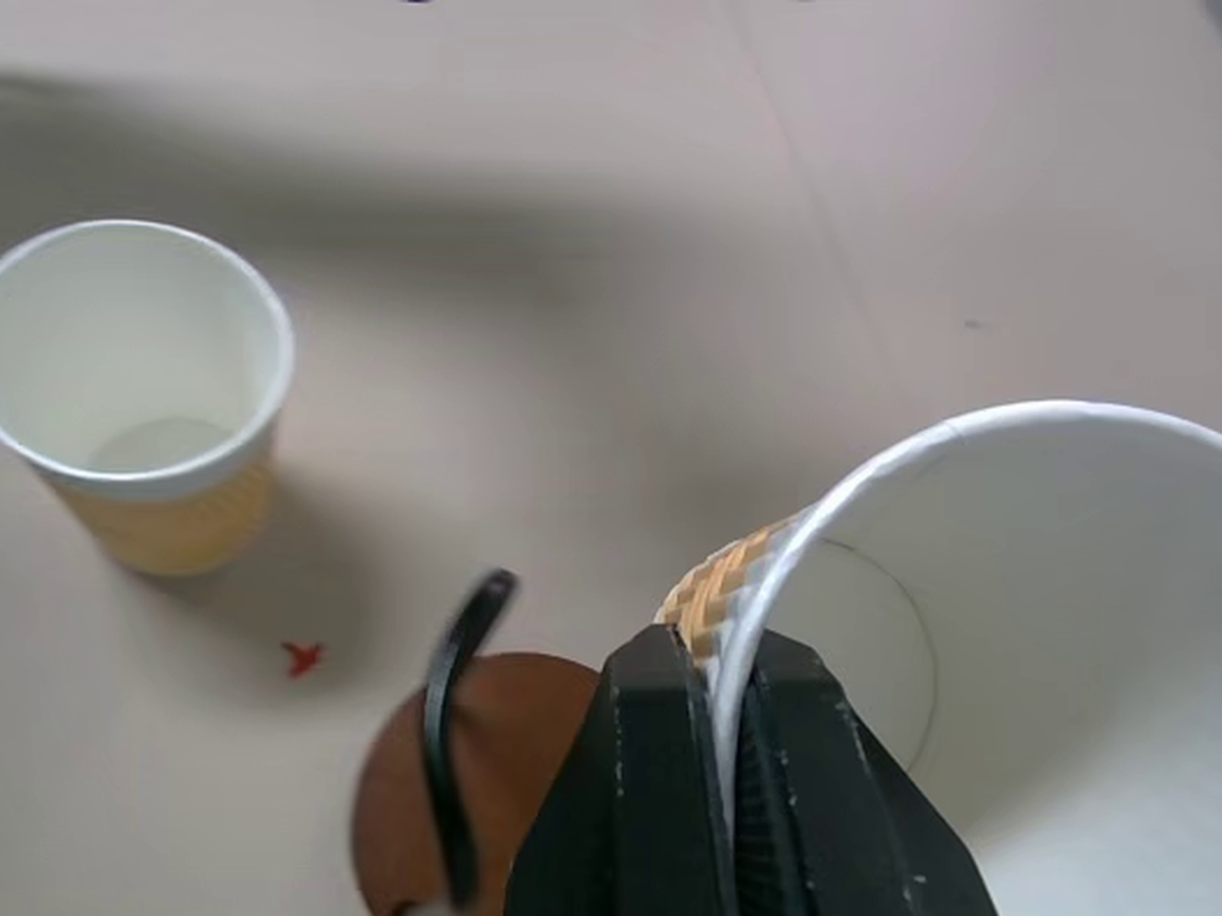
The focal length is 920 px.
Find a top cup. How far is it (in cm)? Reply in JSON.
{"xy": [119, 349], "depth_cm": 26.2}
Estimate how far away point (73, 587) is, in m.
0.278
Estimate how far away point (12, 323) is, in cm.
22.8
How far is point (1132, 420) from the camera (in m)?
0.072
